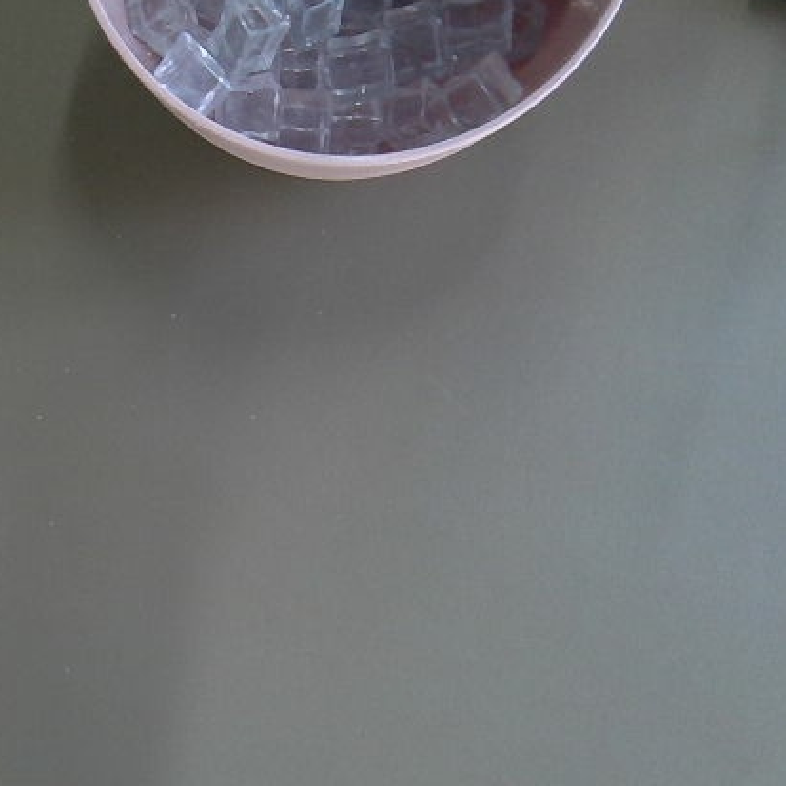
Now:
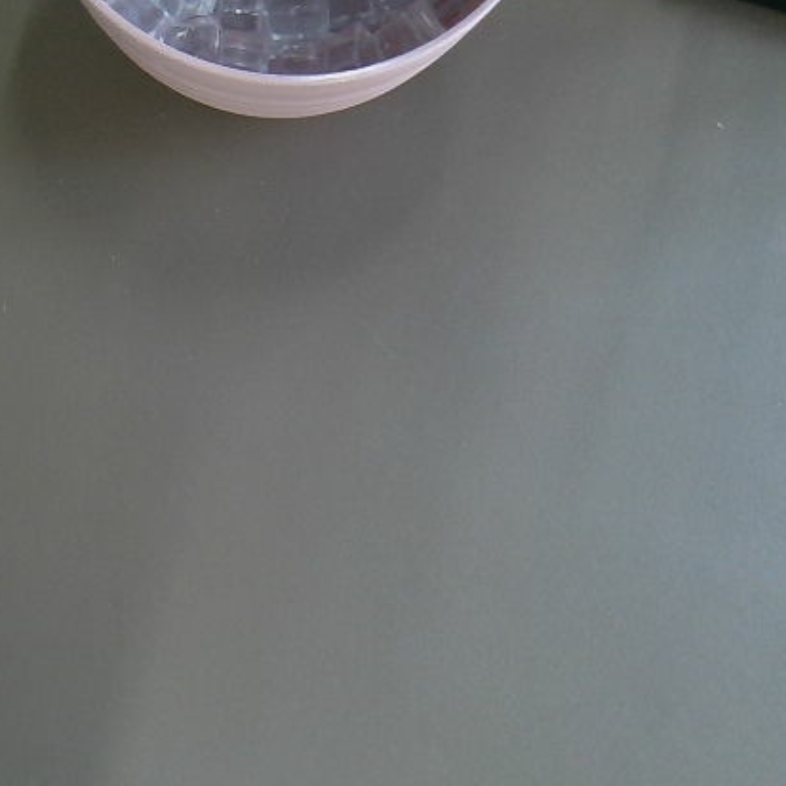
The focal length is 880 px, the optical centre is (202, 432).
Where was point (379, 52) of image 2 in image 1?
[449, 112]
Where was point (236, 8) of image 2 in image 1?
[295, 65]
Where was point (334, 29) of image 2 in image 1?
[398, 83]
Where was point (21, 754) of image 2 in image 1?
out of view
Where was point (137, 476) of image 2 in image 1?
[203, 538]
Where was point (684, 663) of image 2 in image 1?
[766, 723]
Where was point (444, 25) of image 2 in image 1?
[517, 81]
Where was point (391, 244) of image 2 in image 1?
[459, 293]
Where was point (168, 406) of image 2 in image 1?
[232, 467]
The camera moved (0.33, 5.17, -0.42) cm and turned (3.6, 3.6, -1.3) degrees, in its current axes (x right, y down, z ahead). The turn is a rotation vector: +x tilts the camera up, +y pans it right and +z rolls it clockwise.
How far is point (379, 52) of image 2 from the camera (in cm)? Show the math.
Match in image 1: (449, 112)
Lens distortion: small
With the camera's turn undone = (449, 112) rotated by (-3.6, -3.6, 1.3) degrees = (392, 183)
Parallax in y = 183 − 52 = 131 px
Pixels from centre = 183 − 432 = -249 px
Depth = (focal length × move down − pixels from centre × move ahead) / parallax = (880 × 5.17 − (-249) × (-0.42)) / 131 = (4549.6 − 104.58) / 131 = 4445.02 / 131 = 33.9 cm
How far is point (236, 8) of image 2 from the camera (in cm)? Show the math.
Match in image 1: (295, 65)
Lens distortion: small
With the camera's turn undone = (295, 65) rotated by (-3.6, -3.6, 1.3) degrees = (245, 131)
Parallax in y = 131 − 8 = 123 px
Pixels from centre = 131 − 432 = -301 px
Depth = (focal length × move down − pixels from centre × move ahead) / parallax = (880 × 5.17 − (-301) × (-0.42)) / 123 = (4549.6 − 126.42) / 123 = 4423.18 / 123 = 36.0 cm
